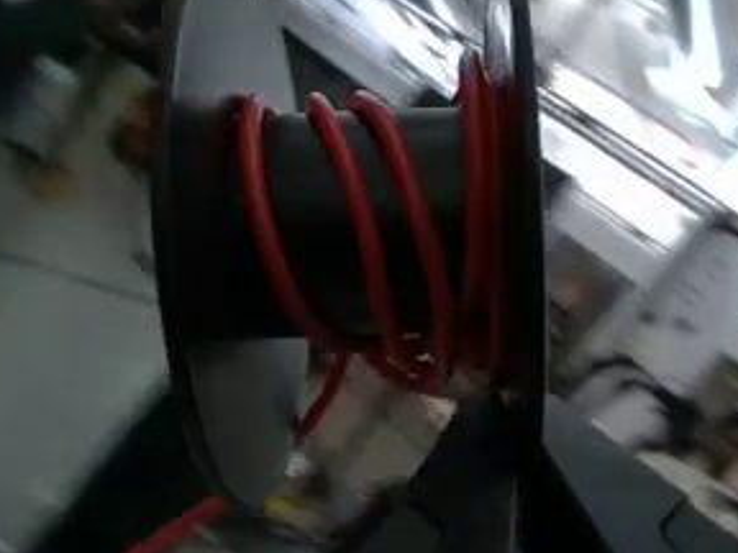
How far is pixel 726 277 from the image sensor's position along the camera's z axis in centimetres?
421.1

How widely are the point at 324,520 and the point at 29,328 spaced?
126.4 cm

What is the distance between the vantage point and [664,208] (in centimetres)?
430.6

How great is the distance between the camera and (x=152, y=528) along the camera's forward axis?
980 mm

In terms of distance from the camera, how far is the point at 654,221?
433.0 centimetres

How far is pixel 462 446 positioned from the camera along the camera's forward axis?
0.086 m

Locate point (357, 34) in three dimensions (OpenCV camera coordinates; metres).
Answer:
(-0.060, -1.465, 5.079)

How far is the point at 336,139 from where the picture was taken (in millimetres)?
117

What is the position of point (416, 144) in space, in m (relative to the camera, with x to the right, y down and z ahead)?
(0.007, -0.018, 0.117)

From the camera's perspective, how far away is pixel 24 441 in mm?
2370

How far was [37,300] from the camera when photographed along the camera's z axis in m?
3.276

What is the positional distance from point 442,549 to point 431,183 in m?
0.062

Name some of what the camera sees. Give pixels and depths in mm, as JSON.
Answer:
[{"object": "black spool", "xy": [308, 211], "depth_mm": 118}]
